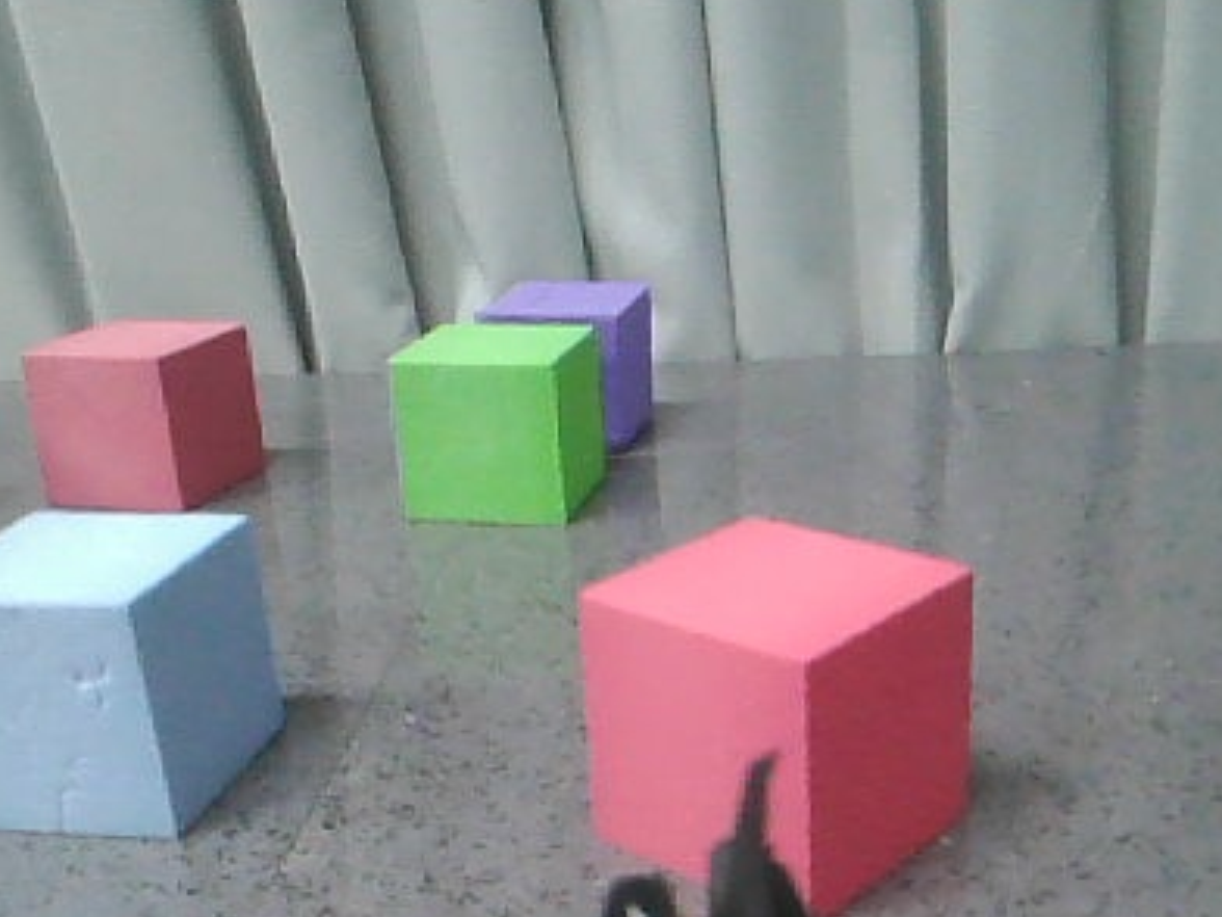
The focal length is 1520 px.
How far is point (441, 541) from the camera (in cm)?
53.9
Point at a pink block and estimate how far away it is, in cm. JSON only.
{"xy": [799, 644], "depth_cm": 29.3}
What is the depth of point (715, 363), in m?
0.764
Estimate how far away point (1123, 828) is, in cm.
33.4
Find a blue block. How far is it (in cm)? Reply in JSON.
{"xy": [85, 653], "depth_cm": 34.4}
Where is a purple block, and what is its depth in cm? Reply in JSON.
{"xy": [612, 307], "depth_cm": 61.4}
